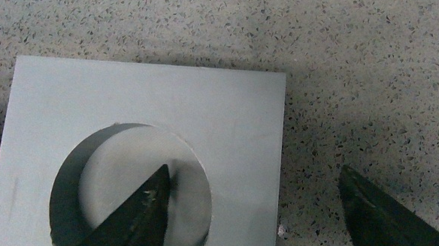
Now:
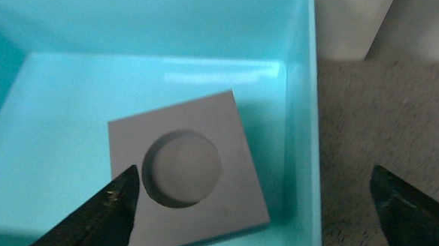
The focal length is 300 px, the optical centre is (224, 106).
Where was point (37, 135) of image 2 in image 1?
out of view
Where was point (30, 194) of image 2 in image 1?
out of view
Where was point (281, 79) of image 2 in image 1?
out of view
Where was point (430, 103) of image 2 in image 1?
out of view
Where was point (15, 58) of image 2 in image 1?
out of view
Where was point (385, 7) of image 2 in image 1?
out of view
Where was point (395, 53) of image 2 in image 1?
out of view
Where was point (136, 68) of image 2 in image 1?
out of view
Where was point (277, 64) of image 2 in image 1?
out of view
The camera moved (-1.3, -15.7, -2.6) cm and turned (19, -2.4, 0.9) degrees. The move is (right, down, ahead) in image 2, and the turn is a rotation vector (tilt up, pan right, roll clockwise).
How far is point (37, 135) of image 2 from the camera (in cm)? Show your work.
Same point in image 1: out of view, so can't triangulate
Estimated depth ≈ 30.1 cm
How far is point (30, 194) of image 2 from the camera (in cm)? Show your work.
Same point in image 1: out of view, so can't triangulate
Estimated depth ≈ 27.3 cm
